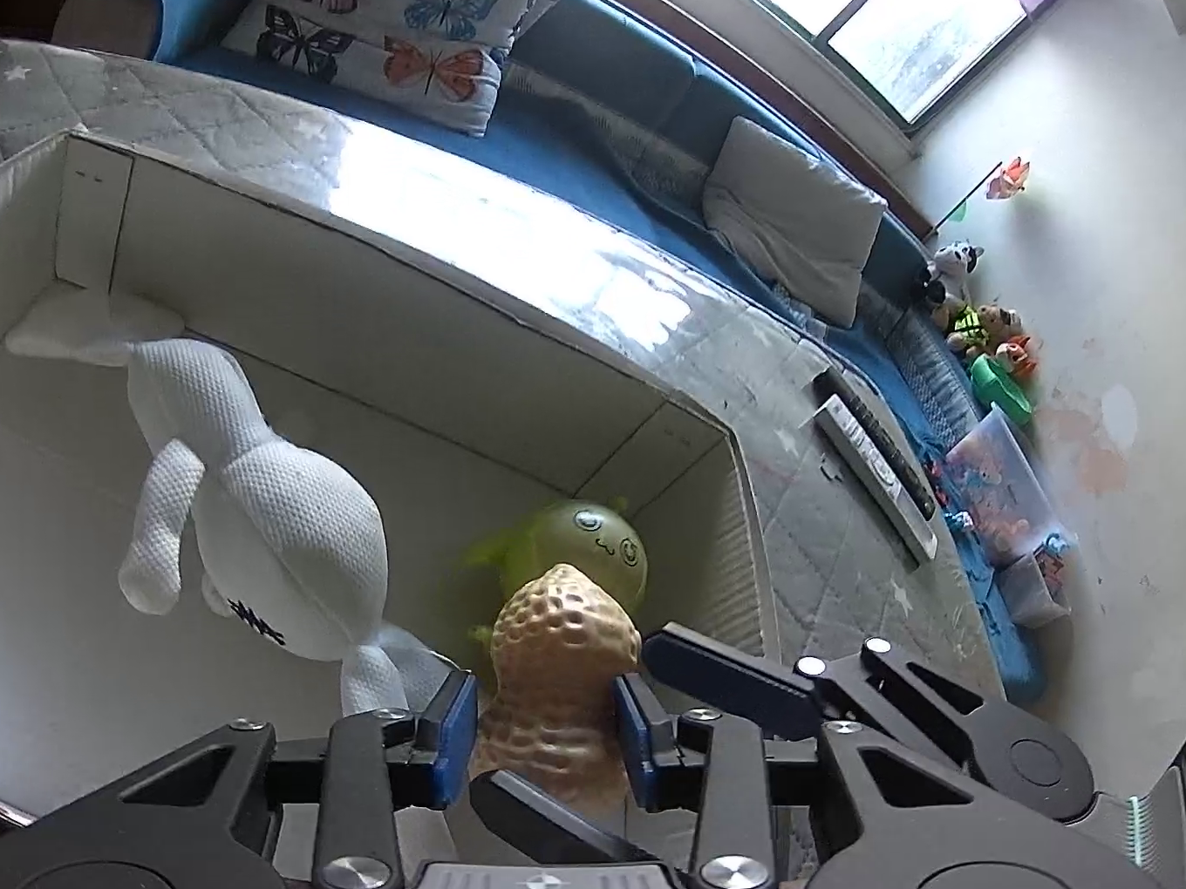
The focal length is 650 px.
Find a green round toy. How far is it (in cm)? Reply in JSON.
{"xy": [595, 543], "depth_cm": 19.9}
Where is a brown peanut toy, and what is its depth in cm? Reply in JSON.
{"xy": [562, 678], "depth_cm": 14.9}
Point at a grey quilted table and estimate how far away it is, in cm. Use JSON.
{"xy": [804, 478], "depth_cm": 41.5}
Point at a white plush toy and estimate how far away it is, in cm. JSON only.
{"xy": [255, 512], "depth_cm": 14.3}
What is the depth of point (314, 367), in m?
0.23
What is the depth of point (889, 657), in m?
0.17
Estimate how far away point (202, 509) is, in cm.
14.2
